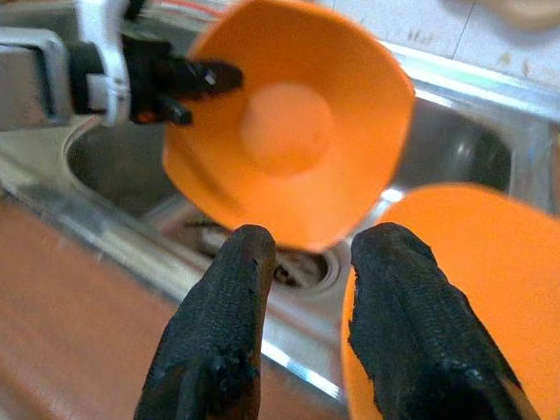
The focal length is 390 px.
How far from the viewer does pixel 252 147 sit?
380 millimetres

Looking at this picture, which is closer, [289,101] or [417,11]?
[289,101]

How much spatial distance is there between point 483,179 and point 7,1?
2.528 ft

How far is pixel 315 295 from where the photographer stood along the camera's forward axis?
41.5 cm

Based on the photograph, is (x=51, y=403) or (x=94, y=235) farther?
(x=94, y=235)

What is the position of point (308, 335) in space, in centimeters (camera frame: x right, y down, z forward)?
(1.3, 5.8, 17.5)

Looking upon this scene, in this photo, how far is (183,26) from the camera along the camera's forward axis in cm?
61.1

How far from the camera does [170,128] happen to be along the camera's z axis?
0.32m

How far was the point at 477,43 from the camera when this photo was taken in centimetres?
47.9

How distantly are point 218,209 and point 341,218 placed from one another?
0.375 ft

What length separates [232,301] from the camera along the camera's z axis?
0.221ft

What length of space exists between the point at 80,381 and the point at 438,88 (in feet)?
1.60

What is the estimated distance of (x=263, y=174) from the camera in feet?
1.26

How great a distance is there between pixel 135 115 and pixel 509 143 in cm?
35.7

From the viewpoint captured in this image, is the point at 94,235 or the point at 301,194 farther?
the point at 301,194

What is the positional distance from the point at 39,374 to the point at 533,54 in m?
0.56

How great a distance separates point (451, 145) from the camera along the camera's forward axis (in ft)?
1.48

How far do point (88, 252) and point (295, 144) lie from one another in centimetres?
23.2

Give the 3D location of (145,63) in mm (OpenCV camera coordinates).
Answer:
(-96, -105, 270)

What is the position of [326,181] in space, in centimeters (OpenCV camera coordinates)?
(4.6, -2.8, 37.8)

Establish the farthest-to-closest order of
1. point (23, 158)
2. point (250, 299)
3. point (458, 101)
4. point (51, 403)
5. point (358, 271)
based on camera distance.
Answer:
point (458, 101) > point (23, 158) > point (51, 403) > point (358, 271) > point (250, 299)

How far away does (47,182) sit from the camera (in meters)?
0.24

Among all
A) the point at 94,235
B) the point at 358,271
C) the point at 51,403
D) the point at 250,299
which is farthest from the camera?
the point at 94,235
